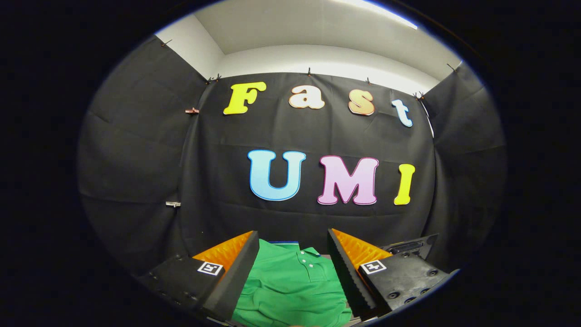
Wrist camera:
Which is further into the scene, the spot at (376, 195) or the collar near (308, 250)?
I think the spot at (376, 195).

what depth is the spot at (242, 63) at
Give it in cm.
I'd say 92.2 cm.

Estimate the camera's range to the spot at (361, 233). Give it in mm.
Its depth is about 734 mm.

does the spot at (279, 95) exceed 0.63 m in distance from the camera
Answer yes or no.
Yes

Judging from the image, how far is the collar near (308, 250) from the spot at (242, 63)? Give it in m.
Just about 1.534 m.

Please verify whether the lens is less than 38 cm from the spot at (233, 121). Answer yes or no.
No

